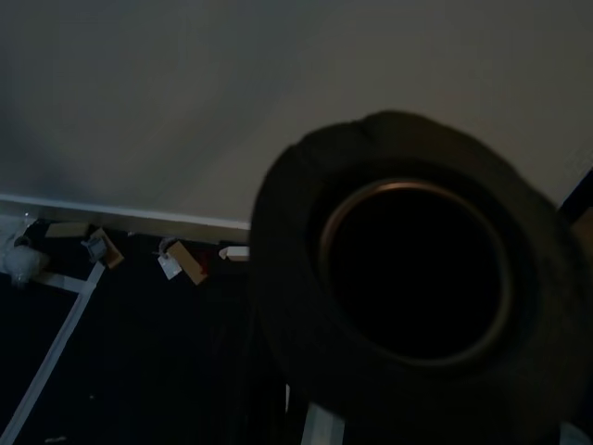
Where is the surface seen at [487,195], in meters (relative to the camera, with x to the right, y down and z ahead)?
(0.058, -0.008, 0.117)

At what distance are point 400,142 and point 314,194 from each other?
0.131 feet

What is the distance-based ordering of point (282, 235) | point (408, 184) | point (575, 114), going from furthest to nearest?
point (575, 114) > point (408, 184) > point (282, 235)

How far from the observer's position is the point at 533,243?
10.7 cm

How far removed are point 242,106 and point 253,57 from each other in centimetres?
8.0

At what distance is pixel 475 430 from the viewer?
0.224 feet

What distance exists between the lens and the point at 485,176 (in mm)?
120

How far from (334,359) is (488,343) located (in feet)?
0.14

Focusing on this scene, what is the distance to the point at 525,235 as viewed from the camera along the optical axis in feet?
0.36

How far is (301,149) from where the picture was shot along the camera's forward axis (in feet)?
0.39

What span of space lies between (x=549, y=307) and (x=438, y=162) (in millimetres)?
51

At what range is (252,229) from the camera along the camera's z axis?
89mm

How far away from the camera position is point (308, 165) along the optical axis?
0.11 meters

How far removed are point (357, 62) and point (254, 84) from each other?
0.14 meters

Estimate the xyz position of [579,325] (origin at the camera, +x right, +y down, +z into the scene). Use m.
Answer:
(0.066, 0.025, 0.088)

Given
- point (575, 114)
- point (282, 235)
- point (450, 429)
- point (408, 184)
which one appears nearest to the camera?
point (450, 429)

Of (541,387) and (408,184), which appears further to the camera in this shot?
(408,184)

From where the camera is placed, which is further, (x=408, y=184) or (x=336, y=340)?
(x=408, y=184)

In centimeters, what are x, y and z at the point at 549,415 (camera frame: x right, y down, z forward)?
(4.9, 3.8, 7.4)

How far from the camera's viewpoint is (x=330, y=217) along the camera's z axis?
0.10m

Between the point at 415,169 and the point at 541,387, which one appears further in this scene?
the point at 415,169

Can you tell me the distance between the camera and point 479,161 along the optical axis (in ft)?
0.41

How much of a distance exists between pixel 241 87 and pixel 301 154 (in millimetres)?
426
